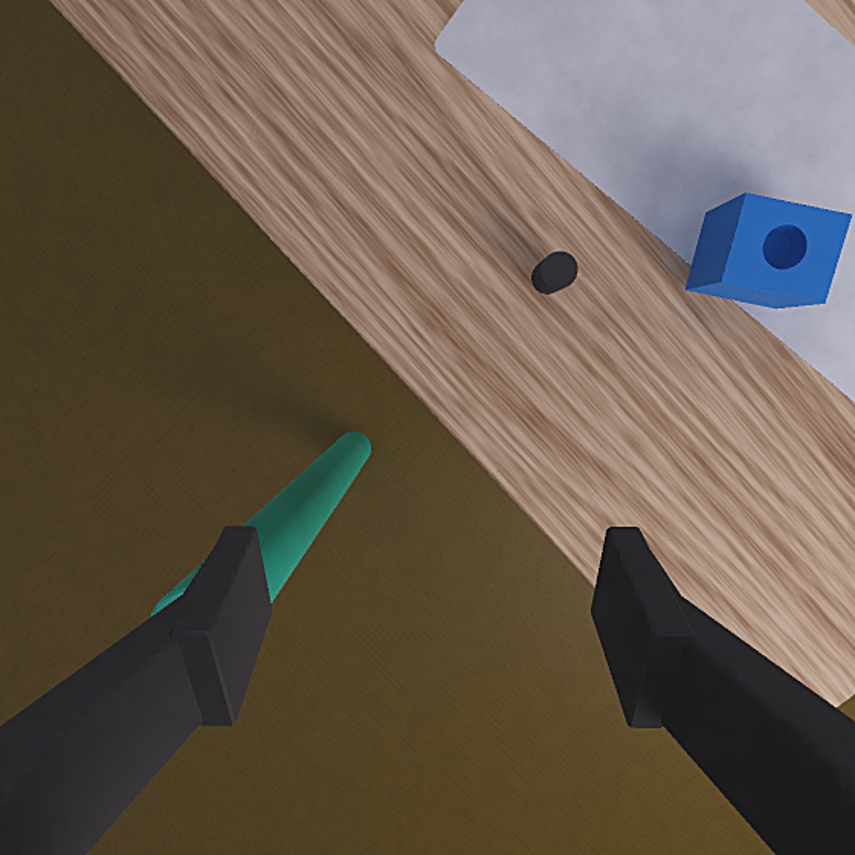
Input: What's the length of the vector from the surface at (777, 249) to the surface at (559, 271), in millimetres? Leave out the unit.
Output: 171
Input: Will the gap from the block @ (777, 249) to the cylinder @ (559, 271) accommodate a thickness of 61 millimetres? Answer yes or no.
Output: yes
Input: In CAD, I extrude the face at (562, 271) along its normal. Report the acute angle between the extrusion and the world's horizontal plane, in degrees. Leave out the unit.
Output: 90
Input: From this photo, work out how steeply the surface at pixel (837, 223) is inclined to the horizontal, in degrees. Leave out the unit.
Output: 0
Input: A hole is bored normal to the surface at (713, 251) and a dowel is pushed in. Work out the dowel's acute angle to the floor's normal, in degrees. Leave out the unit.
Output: 90
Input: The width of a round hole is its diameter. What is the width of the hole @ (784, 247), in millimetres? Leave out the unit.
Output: 33
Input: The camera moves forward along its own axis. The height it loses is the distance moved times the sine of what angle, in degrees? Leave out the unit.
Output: 81
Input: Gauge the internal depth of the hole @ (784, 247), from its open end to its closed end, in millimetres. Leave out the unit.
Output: 19
